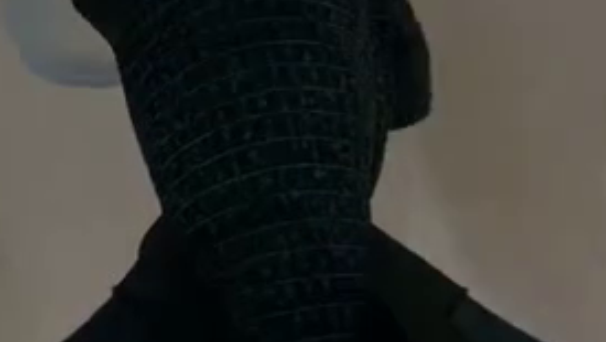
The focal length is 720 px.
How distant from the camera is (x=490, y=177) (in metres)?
0.19

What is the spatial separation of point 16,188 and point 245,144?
0.515 ft

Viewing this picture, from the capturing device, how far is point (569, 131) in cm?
18.6

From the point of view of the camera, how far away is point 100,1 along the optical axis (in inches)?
3.46

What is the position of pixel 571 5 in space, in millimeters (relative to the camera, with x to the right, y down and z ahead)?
(64, -40, 181)

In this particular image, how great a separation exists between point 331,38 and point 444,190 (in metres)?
0.12

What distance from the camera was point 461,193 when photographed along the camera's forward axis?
0.632 feet

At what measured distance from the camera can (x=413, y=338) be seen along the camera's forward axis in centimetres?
6.9

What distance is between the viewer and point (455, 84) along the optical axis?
0.19 meters

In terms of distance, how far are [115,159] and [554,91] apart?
0.12 meters

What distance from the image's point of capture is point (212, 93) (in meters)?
0.08

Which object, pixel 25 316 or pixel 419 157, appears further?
pixel 25 316

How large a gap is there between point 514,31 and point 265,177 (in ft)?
0.41

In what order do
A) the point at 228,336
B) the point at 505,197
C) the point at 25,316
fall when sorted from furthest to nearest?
the point at 25,316
the point at 505,197
the point at 228,336

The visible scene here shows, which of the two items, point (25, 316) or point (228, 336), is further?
point (25, 316)

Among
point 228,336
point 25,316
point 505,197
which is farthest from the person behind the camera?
point 25,316

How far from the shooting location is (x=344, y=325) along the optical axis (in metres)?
0.08

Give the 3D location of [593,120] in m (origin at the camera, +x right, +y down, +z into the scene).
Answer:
(0.070, -0.013, 0.185)

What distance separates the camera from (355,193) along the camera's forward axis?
0.274 feet

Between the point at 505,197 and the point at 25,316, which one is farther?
the point at 25,316

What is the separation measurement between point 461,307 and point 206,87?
3.5cm

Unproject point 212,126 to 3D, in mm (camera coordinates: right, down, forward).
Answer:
(-10, -5, 80)

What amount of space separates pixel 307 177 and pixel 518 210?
0.12 meters
